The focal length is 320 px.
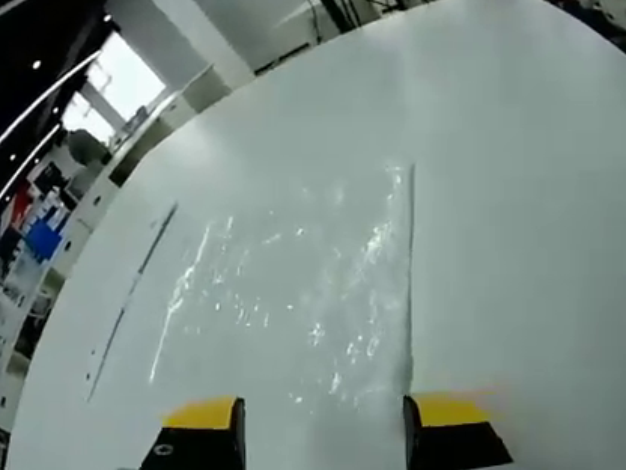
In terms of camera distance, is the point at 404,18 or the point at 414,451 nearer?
the point at 414,451

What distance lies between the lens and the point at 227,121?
606mm

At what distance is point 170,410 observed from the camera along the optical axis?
20.3cm

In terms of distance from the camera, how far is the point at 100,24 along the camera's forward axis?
136.96 inches

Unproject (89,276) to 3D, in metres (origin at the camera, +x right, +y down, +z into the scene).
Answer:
(-0.497, 0.085, 0.580)

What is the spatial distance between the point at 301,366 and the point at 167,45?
4701 millimetres

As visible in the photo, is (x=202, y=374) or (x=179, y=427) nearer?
(x=179, y=427)

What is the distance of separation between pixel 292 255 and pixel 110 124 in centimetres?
649.8

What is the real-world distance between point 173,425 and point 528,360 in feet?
0.46

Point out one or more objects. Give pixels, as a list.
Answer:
- clear resealable bag (294, 288)

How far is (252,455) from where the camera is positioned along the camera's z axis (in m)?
0.15

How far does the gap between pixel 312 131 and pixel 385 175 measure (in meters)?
0.15

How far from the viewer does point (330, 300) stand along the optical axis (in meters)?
0.19

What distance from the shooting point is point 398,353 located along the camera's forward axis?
5.77 inches

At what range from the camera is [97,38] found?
372.7 cm

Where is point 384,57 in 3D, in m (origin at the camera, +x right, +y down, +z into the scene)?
(0.098, -0.248, 0.391)

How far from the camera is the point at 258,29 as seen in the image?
4.03 meters

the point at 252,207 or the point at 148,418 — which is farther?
the point at 252,207
